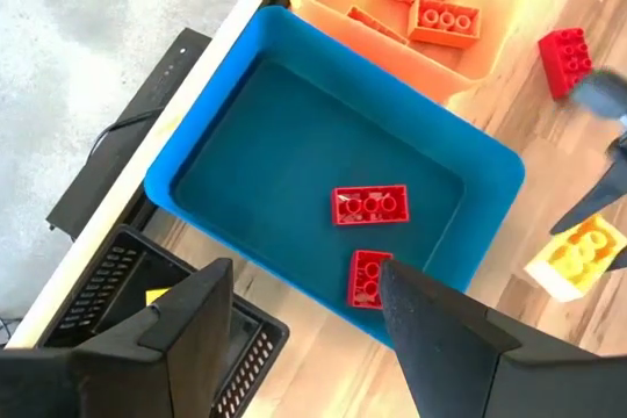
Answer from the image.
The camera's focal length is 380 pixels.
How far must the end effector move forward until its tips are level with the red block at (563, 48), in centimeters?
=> 30.4
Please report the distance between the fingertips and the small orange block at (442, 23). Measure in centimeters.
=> 35.8
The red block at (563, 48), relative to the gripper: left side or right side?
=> right
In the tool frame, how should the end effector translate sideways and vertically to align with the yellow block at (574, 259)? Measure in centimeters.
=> 20.2 to the right; 6.8 down
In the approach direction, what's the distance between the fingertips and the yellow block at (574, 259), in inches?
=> 5.7
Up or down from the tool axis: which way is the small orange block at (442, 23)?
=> up
